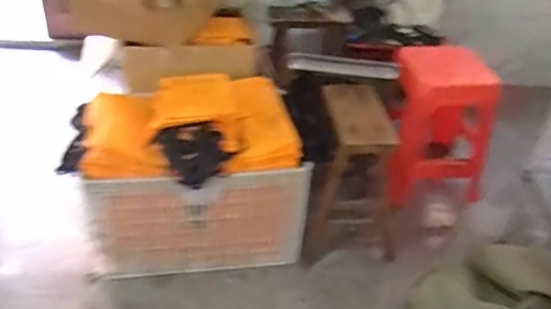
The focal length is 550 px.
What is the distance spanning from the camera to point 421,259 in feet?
5.225

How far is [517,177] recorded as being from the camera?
2069mm

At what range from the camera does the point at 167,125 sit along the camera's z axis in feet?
4.750

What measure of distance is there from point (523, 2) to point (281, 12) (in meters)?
0.989

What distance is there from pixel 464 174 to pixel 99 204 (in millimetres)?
1155

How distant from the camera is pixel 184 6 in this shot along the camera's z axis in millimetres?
1708

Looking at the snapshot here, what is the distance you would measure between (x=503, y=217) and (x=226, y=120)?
1.199 metres

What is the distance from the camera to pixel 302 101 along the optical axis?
6.254 feet

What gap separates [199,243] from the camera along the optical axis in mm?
1579

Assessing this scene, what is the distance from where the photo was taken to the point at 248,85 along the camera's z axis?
1615 mm

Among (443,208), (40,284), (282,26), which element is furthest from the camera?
(282,26)

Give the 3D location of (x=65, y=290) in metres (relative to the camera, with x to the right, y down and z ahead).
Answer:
(-0.590, 0.383, 1.557)

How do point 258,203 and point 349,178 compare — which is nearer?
point 258,203

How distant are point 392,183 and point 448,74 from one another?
41.3 centimetres

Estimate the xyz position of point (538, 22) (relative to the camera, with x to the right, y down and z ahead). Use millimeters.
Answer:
(1063, -534, 2239)

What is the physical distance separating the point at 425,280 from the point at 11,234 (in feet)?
4.053

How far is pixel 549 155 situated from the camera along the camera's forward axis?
6.440 ft

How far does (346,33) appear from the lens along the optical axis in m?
1.919

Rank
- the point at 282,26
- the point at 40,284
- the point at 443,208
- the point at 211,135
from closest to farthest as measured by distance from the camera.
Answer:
the point at 211,135 → the point at 40,284 → the point at 443,208 → the point at 282,26

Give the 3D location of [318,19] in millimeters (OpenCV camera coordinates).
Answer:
(157, -489, 2005)

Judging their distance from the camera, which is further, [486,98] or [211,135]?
[486,98]

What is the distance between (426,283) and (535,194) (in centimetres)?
74.0

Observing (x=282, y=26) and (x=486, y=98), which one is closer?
(x=486, y=98)
